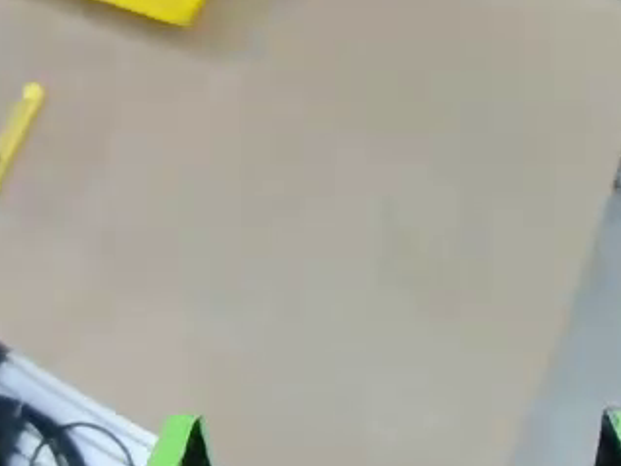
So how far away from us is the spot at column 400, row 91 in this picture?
It's roughly 26.9 inches from the lens.
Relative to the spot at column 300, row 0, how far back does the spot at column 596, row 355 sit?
The spot at column 596, row 355 sits 29.9 inches further back.
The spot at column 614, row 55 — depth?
That's 26.4 inches.
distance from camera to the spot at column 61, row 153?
Roughly 27.9 inches from the viewpoint.
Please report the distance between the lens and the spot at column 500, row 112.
Roughly 26.2 inches.
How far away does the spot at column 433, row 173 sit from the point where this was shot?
25.8 inches from the camera.
